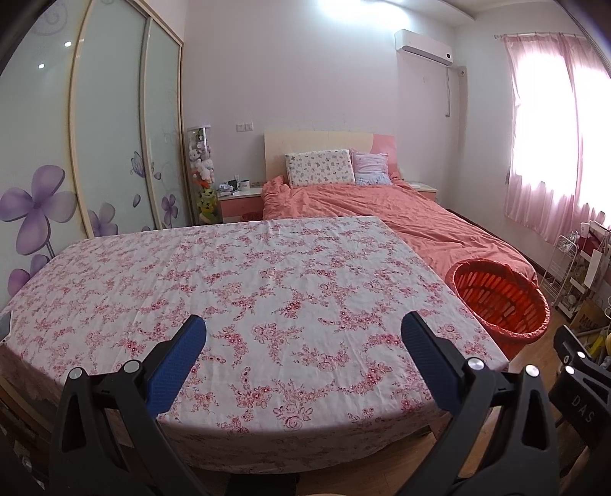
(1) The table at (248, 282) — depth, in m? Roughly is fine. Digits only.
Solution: 0.42
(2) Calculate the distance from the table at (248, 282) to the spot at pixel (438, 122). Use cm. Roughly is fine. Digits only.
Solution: 331
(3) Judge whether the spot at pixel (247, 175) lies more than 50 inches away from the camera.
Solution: Yes.
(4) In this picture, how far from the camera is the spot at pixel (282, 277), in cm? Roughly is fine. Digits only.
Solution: 43
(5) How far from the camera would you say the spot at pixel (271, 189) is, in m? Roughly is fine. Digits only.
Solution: 2.11
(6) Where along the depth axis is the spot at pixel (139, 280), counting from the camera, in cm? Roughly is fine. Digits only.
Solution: 41
